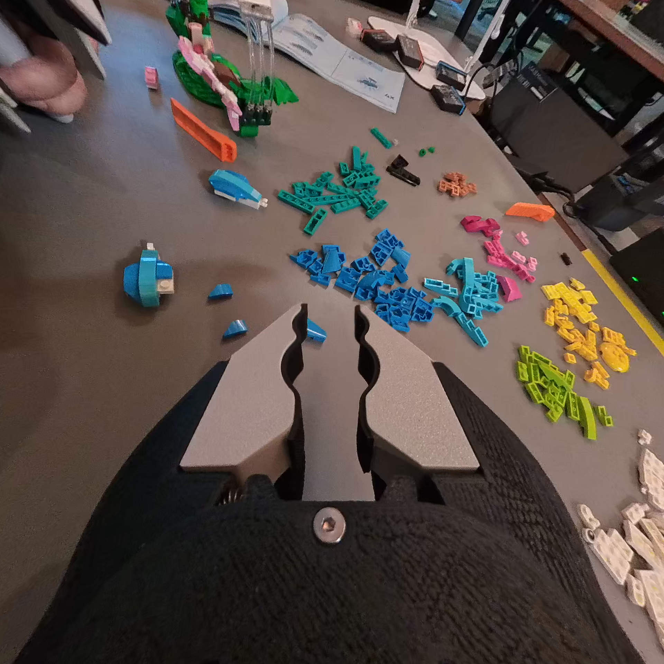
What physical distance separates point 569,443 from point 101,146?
42.3 cm

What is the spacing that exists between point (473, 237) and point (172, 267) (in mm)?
291

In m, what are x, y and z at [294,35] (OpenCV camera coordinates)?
(-0.050, -0.394, 0.371)

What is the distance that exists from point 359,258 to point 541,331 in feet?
0.624

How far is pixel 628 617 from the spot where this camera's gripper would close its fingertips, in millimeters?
260

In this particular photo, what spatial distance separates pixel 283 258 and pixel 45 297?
0.462 ft

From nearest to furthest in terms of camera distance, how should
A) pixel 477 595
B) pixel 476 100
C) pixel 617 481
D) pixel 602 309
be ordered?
1. pixel 477 595
2. pixel 617 481
3. pixel 602 309
4. pixel 476 100

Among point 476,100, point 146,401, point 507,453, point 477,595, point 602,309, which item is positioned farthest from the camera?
point 476,100

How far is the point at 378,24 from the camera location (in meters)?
0.507

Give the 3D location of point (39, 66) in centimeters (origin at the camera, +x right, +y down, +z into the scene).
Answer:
(-17.0, -15.5, 16.3)

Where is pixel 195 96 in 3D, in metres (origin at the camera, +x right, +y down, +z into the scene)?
(-0.131, -0.226, 0.267)

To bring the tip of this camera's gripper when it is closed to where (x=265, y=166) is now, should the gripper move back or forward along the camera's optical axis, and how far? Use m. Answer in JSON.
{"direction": "forward", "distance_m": 0.101}

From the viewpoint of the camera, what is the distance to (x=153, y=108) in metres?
0.245

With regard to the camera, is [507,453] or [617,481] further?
[617,481]

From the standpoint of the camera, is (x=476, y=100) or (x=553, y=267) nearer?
(x=553, y=267)

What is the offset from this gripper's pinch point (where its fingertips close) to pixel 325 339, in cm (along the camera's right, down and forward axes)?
(-0.4, 1.9, 4.0)

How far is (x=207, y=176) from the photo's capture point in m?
0.229

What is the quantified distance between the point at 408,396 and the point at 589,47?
2170mm

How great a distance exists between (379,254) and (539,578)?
22.2 centimetres

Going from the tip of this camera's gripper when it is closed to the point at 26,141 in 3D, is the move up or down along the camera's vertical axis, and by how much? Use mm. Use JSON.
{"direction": "up", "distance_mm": 119}

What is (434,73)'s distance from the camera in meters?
0.480

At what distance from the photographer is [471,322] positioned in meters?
0.235

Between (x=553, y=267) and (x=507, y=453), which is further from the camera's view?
(x=553, y=267)

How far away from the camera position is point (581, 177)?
0.431 metres

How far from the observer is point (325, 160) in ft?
0.936

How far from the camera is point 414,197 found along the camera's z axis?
0.994 feet

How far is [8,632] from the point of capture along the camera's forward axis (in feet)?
0.332
